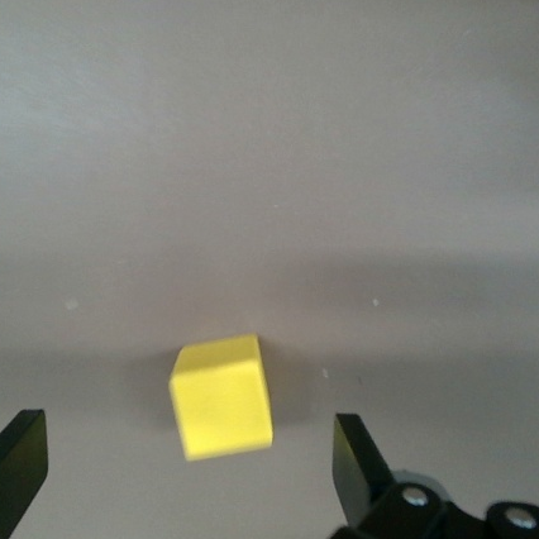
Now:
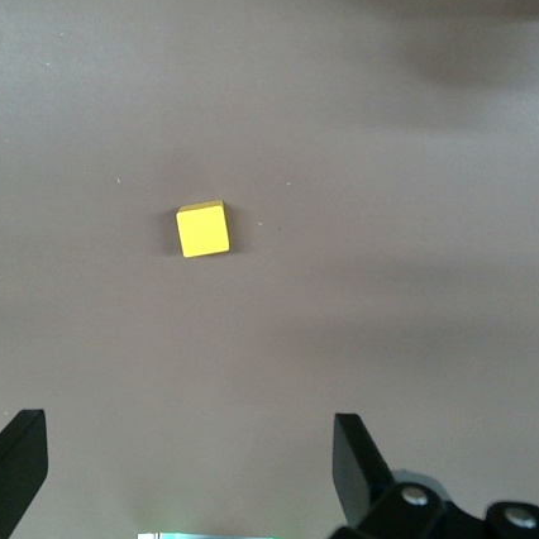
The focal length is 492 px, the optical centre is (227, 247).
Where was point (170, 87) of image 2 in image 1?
[156, 136]
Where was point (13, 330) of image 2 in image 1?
out of view
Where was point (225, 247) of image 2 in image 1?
[266, 436]
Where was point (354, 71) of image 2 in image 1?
[498, 94]
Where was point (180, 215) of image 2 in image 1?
[176, 378]
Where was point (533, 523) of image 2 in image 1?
on the gripper
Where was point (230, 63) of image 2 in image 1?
[265, 88]
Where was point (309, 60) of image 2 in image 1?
[411, 76]
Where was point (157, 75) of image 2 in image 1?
[132, 114]
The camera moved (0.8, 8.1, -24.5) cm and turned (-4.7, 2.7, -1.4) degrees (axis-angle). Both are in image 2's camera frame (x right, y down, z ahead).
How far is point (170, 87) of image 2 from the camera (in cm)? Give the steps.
Same point in image 1: (156, 136)
Lens distortion: small
With the camera's turn undone = (156, 136) rotated by (4.7, -2.7, 1.4) degrees = (134, 90)
Disparity in x = 134 - 170 = -36 px
Pixels from centre = 134 - 227 = -93 px
Depth = (focal length * move right - pixels from centre * move ahead) / disparity = (492 * 0.8 - (-93) * (-24.5)) / (-36) = (393.6 - 2278.5) / (-36) = -1884.9 / (-36) = 52.4 cm
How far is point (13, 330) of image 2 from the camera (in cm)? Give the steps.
Same point in image 1: out of view, so can't triangulate
Depth by eye: about 59.0 cm
